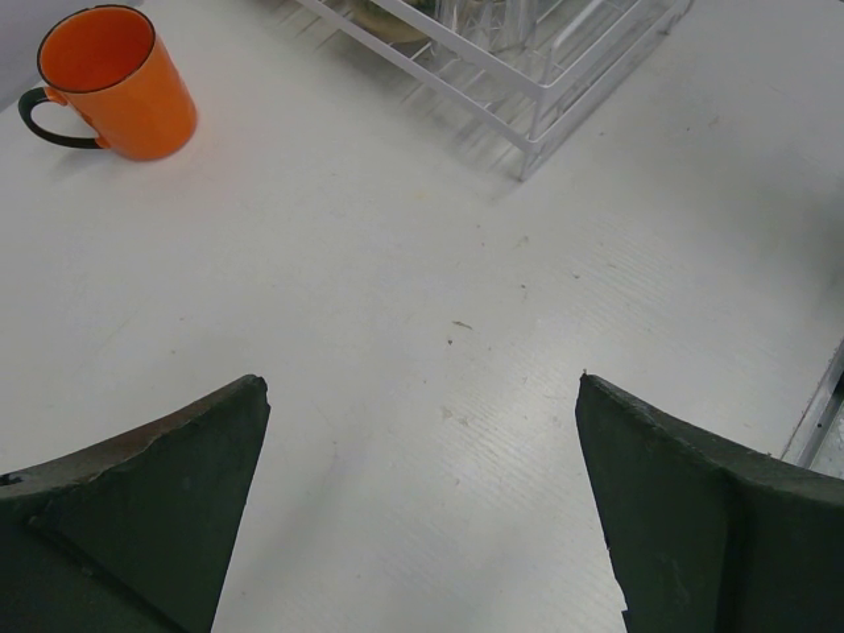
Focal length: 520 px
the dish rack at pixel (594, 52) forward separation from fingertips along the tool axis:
0.289 meters
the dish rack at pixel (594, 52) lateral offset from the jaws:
right: 0.114 meters
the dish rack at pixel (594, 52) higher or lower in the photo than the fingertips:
higher
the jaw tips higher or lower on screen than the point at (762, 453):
higher
